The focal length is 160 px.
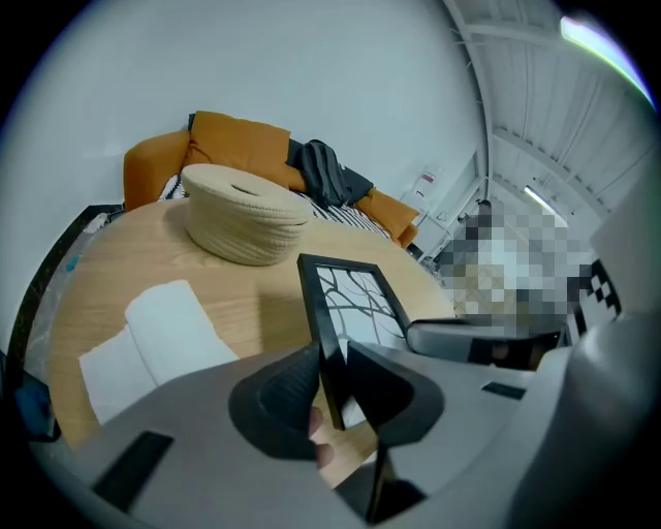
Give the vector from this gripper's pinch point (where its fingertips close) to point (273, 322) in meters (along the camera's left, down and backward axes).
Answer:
(0.071, 0.012, -0.054)

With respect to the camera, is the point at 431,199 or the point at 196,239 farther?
the point at 431,199

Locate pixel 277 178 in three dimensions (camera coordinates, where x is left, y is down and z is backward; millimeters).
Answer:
(266, -441, -713)

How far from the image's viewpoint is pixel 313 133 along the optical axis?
88.0cm

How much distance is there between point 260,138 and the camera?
614 mm

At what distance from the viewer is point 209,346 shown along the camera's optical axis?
0.09 m

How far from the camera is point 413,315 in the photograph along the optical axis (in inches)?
12.46

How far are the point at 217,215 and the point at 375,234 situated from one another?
626 millimetres

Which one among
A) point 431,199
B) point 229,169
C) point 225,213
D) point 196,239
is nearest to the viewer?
point 225,213

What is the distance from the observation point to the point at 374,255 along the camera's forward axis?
1.521ft

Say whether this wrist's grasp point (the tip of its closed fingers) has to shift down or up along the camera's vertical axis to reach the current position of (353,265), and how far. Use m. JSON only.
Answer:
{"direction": "up", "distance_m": 0.053}

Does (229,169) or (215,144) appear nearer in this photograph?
(229,169)

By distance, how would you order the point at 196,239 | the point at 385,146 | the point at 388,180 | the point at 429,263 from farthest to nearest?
the point at 429,263, the point at 388,180, the point at 385,146, the point at 196,239

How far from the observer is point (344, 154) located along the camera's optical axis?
3.588ft

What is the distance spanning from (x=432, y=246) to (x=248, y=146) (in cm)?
279.4

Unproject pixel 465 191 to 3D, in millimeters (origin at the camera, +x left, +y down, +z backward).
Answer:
(-3124, -1685, -2721)

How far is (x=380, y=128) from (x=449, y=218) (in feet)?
9.05

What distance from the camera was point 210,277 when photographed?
0.533 ft

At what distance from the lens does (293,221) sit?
0.605 ft

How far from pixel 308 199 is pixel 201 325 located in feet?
2.75

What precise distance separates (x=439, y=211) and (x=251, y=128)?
3260 mm

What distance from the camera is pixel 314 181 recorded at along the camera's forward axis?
0.85m

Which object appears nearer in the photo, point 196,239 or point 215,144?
point 196,239

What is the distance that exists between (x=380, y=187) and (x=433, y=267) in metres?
2.00

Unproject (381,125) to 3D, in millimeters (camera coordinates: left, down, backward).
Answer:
(-438, -1174, -1017)

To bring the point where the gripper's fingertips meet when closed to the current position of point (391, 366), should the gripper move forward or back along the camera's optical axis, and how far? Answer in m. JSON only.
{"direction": "back", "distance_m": 0.045}

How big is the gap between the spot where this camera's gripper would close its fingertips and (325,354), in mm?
17
